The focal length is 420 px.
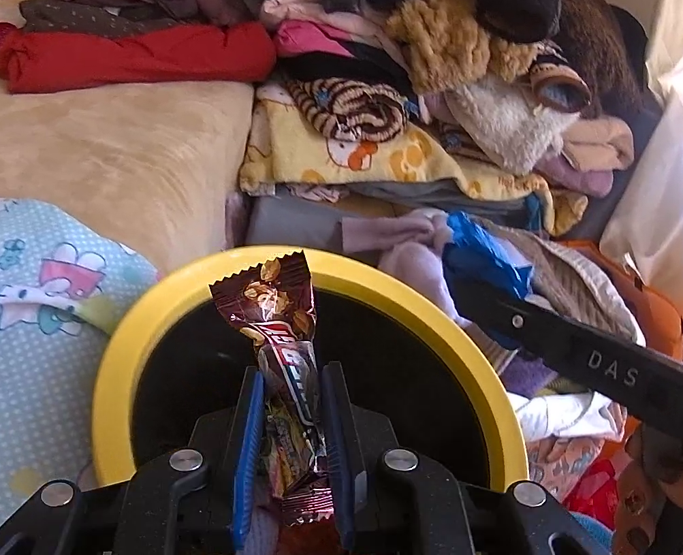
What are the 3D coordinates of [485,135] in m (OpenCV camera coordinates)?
(0.280, -0.269, 0.737)

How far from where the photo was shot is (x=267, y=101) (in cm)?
76.2

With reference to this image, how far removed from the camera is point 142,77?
594 mm

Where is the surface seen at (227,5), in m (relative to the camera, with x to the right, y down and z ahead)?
(-0.211, -0.551, 0.694)

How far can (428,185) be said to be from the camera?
0.821 m

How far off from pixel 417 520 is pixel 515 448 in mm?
231

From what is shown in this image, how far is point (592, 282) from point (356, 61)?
0.598 meters

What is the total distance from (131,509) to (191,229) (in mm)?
412

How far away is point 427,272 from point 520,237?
0.336 metres

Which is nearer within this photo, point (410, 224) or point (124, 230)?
point (124, 230)

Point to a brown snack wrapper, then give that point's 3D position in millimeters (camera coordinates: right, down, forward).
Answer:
(280, 340), at (-18, 19, 125)

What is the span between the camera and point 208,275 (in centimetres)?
26.1

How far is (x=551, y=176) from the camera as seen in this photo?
31.78 inches

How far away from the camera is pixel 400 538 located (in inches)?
2.59

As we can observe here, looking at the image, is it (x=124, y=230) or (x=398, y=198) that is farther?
(x=398, y=198)

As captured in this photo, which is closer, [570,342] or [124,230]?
[570,342]

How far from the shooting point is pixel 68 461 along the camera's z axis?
0.180 metres

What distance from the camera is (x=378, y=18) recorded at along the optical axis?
2.157 ft
